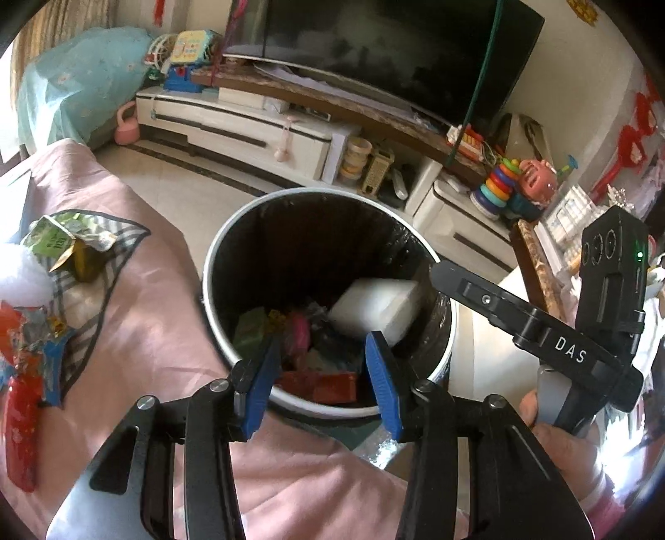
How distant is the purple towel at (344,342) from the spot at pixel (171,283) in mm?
I can't find the purple towel in this picture.
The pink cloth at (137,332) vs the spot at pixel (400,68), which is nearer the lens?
The pink cloth at (137,332)
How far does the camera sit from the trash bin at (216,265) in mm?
173 mm
